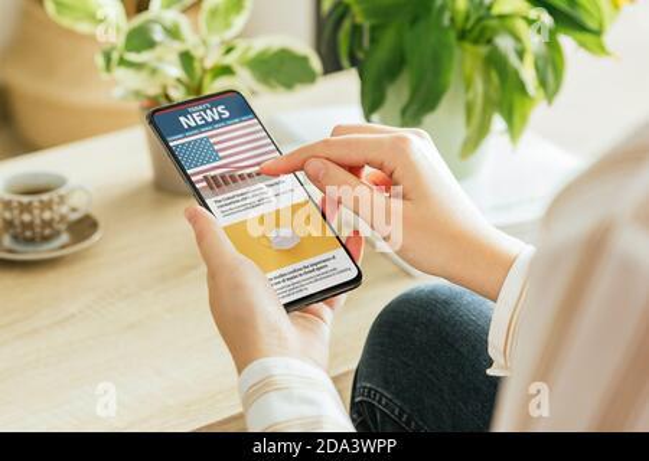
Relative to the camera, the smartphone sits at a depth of 1070 mm.
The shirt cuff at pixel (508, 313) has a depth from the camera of 985 mm.
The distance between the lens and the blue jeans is 1065 mm.
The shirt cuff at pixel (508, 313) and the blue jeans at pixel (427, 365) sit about 100 mm from each other.
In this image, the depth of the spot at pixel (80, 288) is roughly 1192 mm.
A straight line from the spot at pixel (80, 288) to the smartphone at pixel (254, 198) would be 195 mm long.
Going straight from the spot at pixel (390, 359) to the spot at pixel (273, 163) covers 157 mm.
